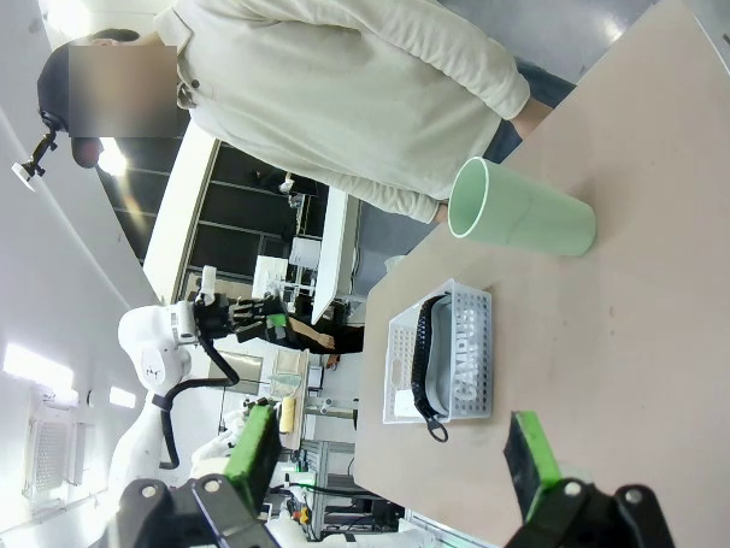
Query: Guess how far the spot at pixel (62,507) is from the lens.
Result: 2.23 metres.
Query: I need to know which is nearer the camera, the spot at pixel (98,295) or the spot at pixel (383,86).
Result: The spot at pixel (383,86).
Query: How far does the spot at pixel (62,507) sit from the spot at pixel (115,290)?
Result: 2.08 metres.
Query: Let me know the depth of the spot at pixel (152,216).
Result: 4.96 metres.
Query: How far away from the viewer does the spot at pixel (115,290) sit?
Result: 3.66 metres.
